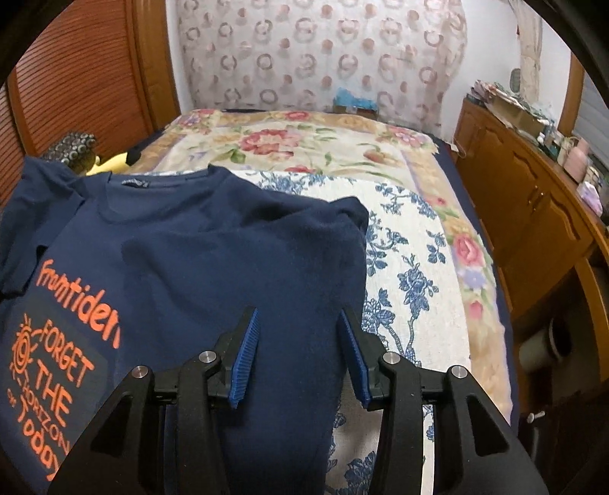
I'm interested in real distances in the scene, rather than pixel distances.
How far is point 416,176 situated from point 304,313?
0.813 metres

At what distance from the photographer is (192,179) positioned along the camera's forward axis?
0.716 ft

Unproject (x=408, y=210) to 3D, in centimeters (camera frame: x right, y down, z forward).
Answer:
(10.2, -3.9, 19.7)

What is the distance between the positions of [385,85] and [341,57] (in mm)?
391

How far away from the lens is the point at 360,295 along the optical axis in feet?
0.441

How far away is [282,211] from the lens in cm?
17.7

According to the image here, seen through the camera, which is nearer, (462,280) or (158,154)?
(462,280)

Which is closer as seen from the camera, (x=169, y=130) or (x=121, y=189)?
(x=121, y=189)

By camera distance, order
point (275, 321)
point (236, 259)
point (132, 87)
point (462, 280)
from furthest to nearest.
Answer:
point (132, 87) > point (462, 280) > point (236, 259) > point (275, 321)

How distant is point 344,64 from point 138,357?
193.2 cm

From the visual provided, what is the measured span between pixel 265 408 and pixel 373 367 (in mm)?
57

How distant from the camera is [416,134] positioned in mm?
996

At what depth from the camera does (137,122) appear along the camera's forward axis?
0.885 m

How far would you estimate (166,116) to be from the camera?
1.602 m

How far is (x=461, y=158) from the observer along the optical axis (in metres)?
1.407

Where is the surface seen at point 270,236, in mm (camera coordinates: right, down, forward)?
(-20, -11, 168)

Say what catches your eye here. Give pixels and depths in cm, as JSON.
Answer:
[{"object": "floral bed", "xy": [414, 266], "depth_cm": 15.9}]

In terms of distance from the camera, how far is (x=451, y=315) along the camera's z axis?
5.20 inches
